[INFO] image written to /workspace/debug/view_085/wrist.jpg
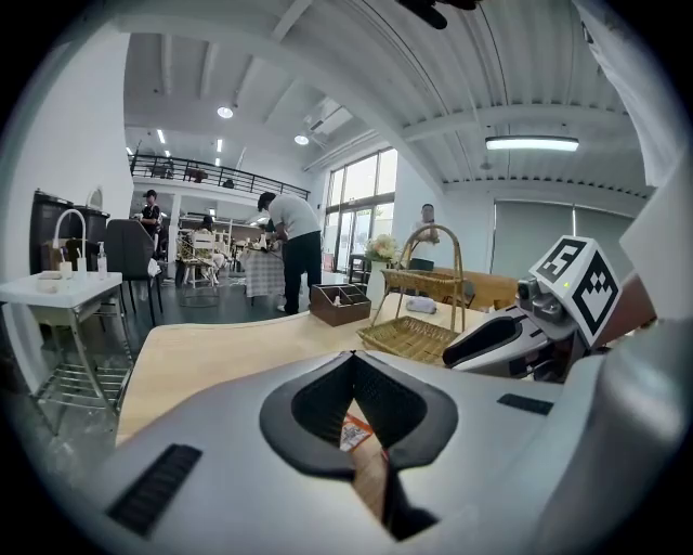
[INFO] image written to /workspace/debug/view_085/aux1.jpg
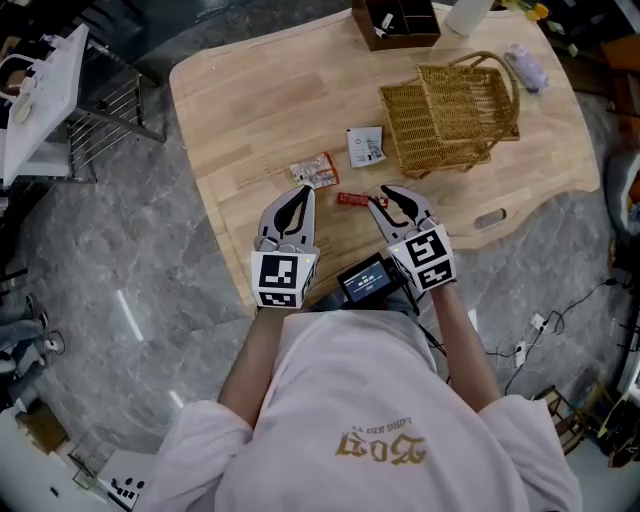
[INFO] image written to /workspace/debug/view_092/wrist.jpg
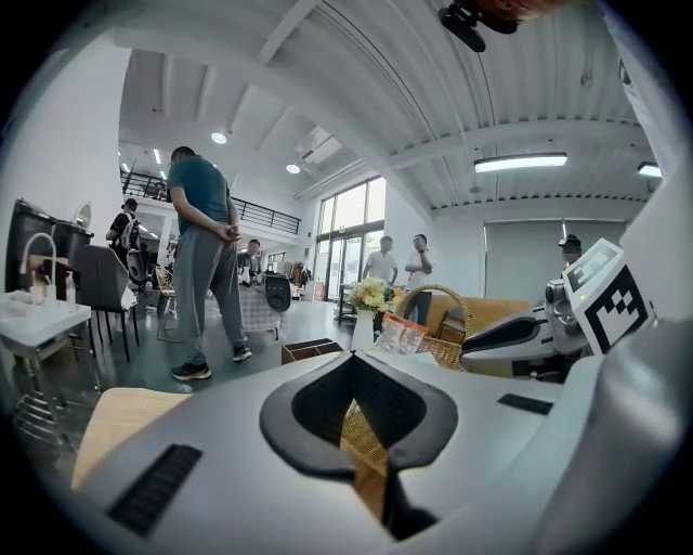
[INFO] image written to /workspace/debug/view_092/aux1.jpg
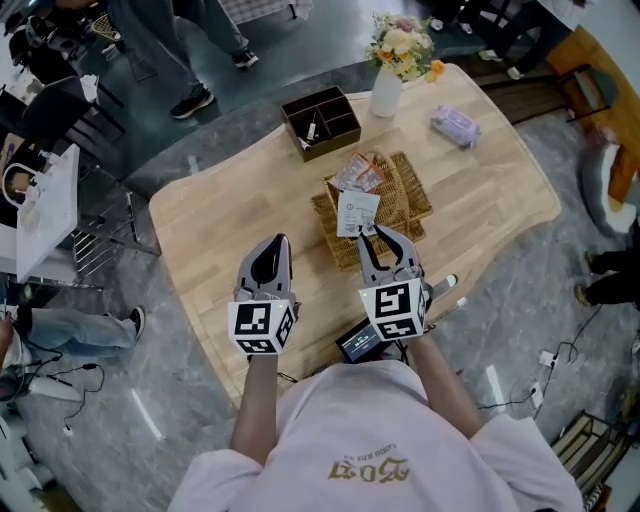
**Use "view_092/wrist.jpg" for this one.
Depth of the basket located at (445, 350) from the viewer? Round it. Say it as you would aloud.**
Twenty-nine centimetres

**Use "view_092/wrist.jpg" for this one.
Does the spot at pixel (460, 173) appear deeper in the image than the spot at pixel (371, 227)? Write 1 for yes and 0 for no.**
0

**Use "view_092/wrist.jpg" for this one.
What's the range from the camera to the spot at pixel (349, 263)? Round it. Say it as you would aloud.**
Five hundred twelve centimetres

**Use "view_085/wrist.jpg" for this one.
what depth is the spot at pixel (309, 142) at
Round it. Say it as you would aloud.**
Four hundred ninety-five centimetres

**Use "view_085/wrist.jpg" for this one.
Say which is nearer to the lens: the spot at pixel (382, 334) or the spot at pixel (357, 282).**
The spot at pixel (382, 334)

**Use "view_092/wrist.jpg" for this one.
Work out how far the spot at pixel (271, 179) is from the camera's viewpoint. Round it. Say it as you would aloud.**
Five hundred twenty-three centimetres

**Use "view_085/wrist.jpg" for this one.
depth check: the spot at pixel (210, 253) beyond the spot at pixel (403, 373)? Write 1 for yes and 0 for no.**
1

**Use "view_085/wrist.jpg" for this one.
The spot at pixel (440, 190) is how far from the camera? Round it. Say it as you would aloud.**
Two hundred ninety-six centimetres

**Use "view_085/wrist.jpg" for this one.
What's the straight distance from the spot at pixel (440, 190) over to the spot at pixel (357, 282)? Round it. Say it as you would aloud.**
Two hundred sixty-six centimetres

